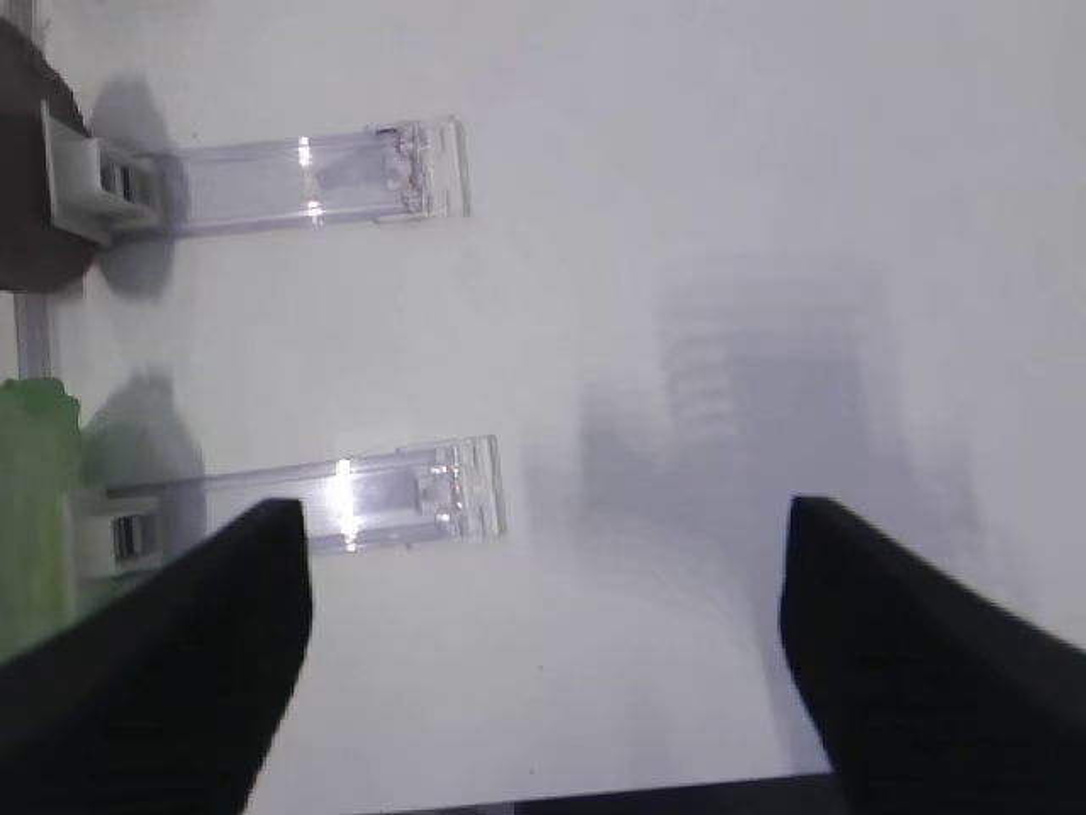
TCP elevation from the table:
0.198 m.
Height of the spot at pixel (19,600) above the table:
0.071 m.
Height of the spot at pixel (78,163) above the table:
0.043 m.
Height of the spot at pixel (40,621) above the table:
0.061 m.
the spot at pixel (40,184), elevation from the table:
0.048 m.
